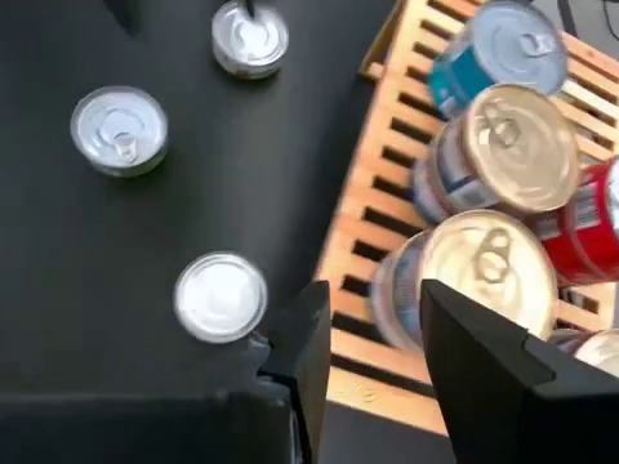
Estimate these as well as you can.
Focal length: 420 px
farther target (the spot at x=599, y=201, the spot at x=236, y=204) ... The spot at x=236, y=204.
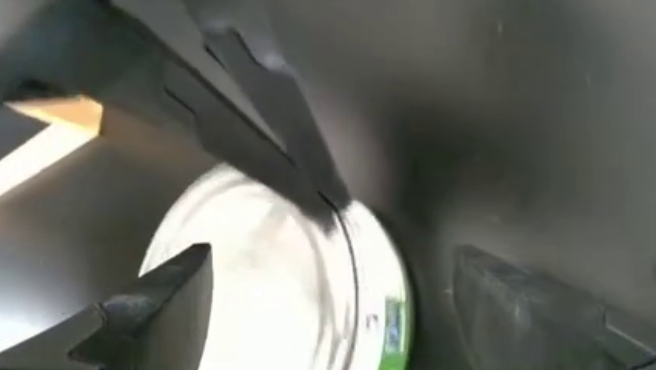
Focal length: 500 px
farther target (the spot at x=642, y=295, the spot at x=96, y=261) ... The spot at x=96, y=261.
